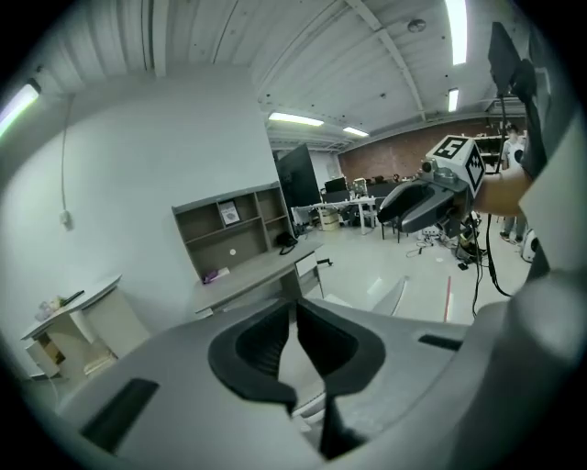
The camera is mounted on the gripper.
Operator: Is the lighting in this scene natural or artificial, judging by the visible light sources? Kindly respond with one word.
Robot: Artificial
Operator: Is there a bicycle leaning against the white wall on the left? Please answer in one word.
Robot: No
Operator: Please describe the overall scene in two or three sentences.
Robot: The photo shows a spacious indoor workspace with white walls, a pale floor and a reddish-brown wall in the background, seen from above a gripper with black jaws. A desk with a grey shelf unit stands against the wall near the centre, and further tables and equipment are visible towards the back. On the right, another dark gripper is held out beside a cube bearing black-and-white markers, and a person stands at the far right.
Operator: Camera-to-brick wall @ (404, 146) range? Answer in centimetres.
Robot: 355 centimeters
